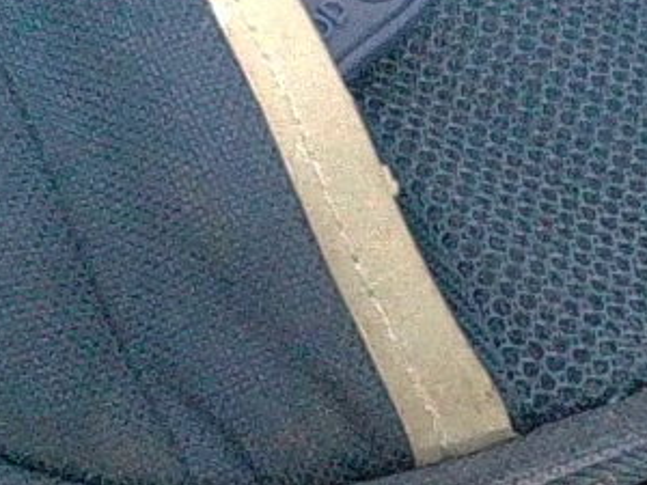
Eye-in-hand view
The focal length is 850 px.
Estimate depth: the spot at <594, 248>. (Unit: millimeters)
99

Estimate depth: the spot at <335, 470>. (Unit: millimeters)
87

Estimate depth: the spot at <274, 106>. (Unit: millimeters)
97

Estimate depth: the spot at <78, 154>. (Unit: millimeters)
101

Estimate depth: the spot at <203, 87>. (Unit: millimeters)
98

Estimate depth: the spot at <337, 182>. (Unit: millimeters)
94

